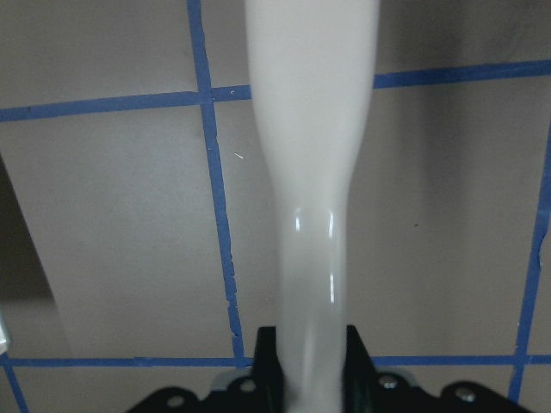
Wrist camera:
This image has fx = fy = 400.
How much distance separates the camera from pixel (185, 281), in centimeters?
34.3
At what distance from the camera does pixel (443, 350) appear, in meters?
0.345
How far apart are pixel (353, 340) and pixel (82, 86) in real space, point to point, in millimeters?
264
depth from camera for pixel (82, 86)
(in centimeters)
29.1
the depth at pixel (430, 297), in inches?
12.9
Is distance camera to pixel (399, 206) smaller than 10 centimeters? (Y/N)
N.
